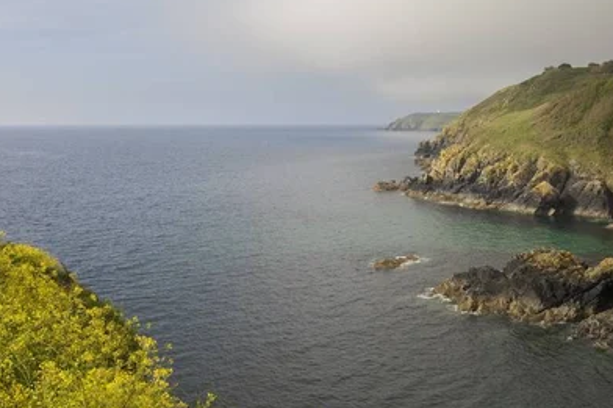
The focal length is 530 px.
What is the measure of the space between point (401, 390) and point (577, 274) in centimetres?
3012

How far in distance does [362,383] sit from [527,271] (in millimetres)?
29069

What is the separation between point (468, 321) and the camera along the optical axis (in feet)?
192

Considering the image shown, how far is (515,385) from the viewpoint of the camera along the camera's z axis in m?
45.0

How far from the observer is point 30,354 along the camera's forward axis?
1399cm

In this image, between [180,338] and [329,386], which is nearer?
[329,386]

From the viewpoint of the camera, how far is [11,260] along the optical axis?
78.3 ft

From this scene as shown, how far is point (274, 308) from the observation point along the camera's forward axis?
62.7 meters

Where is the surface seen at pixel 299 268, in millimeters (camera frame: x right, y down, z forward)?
(-918, 9554, 78284)

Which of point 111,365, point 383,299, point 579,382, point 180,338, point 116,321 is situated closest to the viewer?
point 111,365

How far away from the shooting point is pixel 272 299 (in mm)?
65646

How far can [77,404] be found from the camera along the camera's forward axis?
11.6 metres

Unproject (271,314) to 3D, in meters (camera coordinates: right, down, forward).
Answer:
(-3.93, 12.79, 60.94)

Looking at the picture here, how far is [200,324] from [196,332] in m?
2.00

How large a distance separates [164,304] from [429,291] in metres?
32.7

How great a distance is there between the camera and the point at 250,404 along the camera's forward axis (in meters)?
43.2

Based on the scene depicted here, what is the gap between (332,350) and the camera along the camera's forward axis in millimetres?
52383

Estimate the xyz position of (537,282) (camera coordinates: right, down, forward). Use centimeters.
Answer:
(2699, 920, 6013)

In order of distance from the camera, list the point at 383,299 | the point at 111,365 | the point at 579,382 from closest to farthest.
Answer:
1. the point at 111,365
2. the point at 579,382
3. the point at 383,299

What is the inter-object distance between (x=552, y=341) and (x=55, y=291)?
48322 mm

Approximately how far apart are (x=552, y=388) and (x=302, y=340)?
78.9ft

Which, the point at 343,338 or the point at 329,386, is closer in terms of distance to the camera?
the point at 329,386

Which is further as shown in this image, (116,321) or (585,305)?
(585,305)
